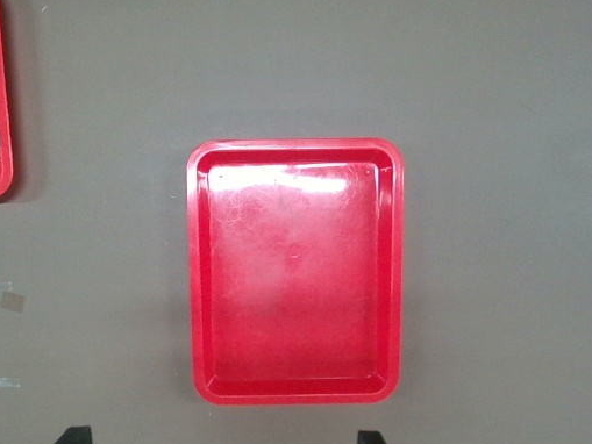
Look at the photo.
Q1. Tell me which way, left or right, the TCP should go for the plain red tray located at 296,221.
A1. right

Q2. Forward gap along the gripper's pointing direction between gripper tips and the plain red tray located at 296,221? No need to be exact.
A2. 0.43 metres

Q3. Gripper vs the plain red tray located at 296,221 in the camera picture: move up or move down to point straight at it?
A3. up

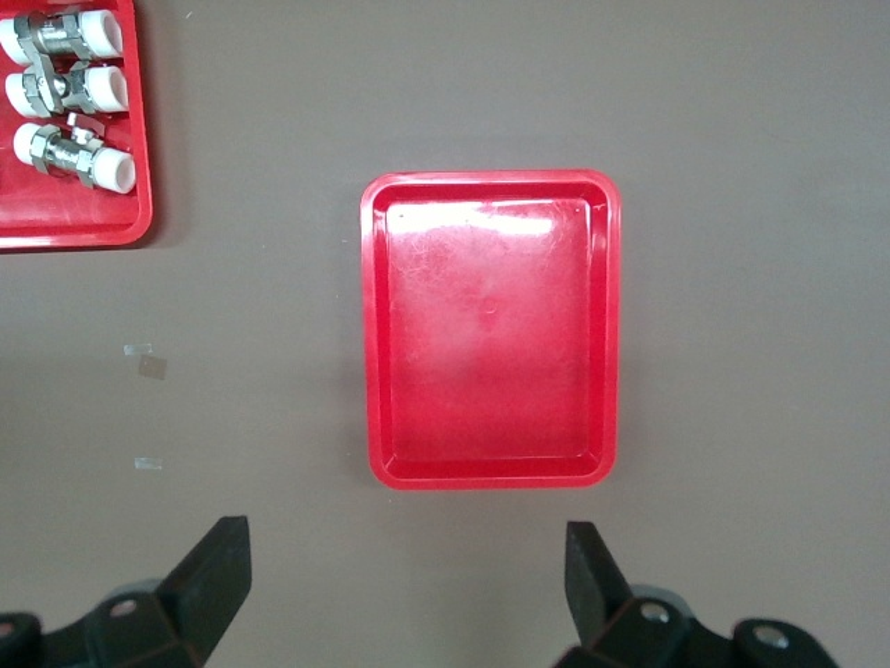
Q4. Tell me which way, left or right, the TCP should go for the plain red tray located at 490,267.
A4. right

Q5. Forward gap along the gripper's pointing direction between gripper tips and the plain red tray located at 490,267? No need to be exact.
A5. 0.42 metres

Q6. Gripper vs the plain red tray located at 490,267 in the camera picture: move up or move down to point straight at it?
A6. up

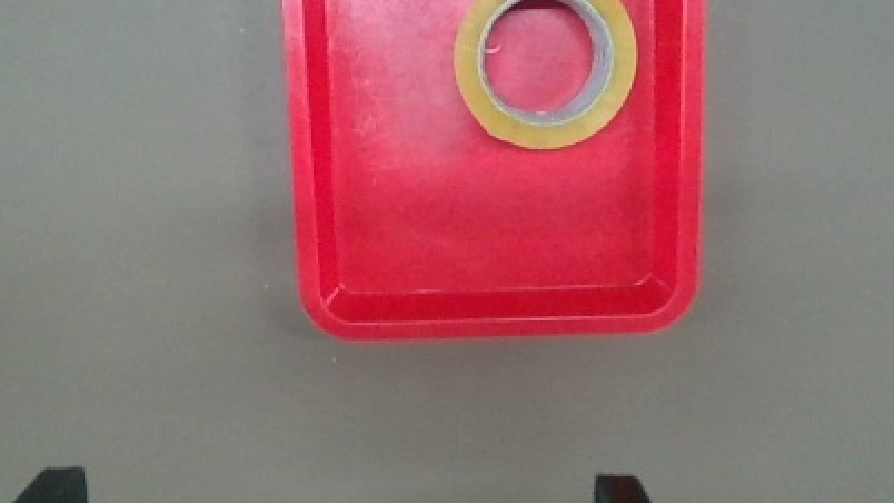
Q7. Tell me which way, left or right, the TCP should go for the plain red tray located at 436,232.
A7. right

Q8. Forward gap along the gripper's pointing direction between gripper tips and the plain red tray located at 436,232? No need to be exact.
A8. 0.43 metres

